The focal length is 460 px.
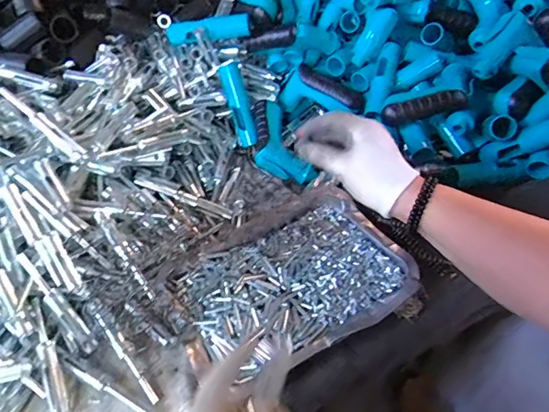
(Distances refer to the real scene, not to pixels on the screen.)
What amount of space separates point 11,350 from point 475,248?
47.5 cm

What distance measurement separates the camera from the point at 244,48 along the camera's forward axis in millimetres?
695

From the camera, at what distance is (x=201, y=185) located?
2.149ft

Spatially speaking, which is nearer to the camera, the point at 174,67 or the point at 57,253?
the point at 57,253

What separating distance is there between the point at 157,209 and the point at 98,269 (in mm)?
100

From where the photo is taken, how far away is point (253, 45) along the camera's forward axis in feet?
2.246

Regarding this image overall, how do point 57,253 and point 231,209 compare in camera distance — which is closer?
point 57,253

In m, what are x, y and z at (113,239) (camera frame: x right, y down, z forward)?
(-0.181, 0.038, 0.515)

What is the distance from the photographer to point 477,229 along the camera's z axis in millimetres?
448

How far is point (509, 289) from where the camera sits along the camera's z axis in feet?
1.442

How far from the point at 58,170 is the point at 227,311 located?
300 millimetres

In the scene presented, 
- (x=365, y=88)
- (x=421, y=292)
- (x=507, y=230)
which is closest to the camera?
(x=507, y=230)

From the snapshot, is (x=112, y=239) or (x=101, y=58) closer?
(x=112, y=239)

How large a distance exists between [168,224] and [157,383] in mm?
190

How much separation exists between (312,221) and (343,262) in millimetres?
73

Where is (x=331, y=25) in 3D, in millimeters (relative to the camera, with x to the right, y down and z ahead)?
(87, -278, 708)

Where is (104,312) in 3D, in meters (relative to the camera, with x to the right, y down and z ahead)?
(-0.182, 0.114, 0.494)

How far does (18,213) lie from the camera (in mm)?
522

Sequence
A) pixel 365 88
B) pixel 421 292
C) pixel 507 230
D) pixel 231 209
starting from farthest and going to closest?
1. pixel 365 88
2. pixel 231 209
3. pixel 421 292
4. pixel 507 230

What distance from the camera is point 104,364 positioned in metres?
0.470

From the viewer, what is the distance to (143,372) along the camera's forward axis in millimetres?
459

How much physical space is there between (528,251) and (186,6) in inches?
23.57

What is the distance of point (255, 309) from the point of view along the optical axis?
47.9cm
